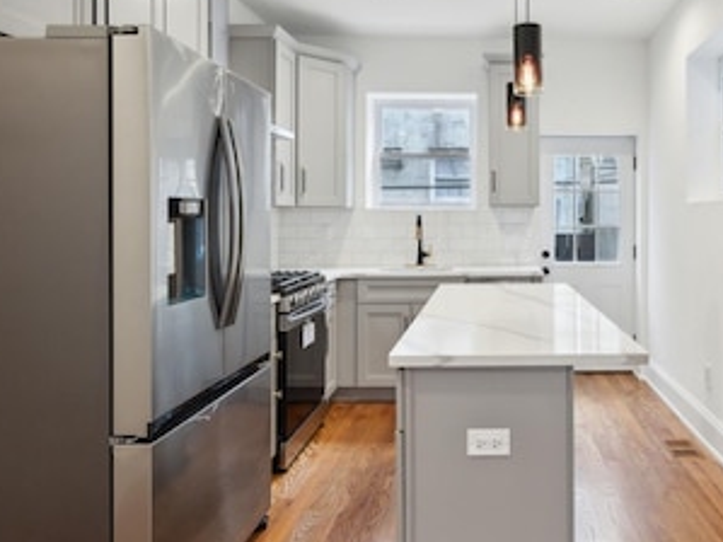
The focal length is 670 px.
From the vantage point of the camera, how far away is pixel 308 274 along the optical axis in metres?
4.25

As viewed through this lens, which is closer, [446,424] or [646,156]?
[446,424]

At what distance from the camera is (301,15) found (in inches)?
197

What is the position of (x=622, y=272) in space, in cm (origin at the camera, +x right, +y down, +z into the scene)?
(222, 2, 539)

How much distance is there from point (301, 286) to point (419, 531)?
6.93 feet

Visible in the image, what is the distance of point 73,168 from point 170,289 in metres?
0.43

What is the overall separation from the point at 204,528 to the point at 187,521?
15 centimetres

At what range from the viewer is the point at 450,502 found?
1.89 meters

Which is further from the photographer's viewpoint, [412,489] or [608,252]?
[608,252]

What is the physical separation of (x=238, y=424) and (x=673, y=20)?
149 inches

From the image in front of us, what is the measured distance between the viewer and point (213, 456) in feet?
8.26

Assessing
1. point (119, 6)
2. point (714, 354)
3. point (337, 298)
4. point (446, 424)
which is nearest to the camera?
point (446, 424)

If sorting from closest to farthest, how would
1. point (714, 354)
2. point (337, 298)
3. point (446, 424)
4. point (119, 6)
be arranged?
point (446, 424) < point (119, 6) < point (714, 354) < point (337, 298)

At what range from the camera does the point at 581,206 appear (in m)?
5.45

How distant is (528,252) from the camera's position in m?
5.37

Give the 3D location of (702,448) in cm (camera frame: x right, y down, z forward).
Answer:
(193, 101, 360)

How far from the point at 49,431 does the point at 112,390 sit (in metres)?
0.20

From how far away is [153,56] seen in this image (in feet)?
6.62

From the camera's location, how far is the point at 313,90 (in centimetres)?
501

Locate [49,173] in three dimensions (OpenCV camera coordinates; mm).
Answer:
(-830, -284, 2074)

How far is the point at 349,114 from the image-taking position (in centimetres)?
522

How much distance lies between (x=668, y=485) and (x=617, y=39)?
142 inches

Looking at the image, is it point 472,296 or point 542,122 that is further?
point 542,122
